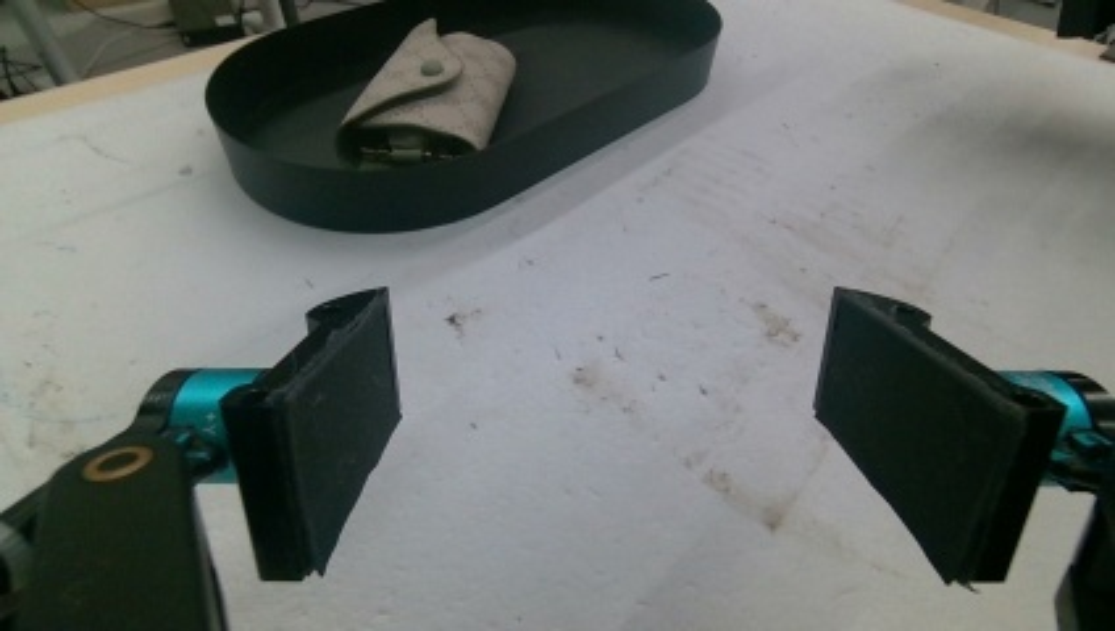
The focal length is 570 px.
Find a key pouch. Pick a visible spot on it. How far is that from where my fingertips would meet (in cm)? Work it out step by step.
Where the fingertips would meet: pixel (606, 353), depth ≈ 11.4 cm
Key pouch: pixel (419, 119), depth ≈ 24.3 cm
Forward = object depth - fingertip depth = 24.3 - 11.4 = 12.9 cm
Right of the fingertips ≈ -6.9 cm
Down from the fingertips ≈ -9.1 cm
Total distance = sqrt(forward^2 + right^2 + down^2) = sqrt(12.9^2 + (-6.9)^2 + (-9.1)^2) = 17.2 cm
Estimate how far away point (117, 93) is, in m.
0.299
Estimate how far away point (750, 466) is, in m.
0.171
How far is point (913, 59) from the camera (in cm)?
39.2
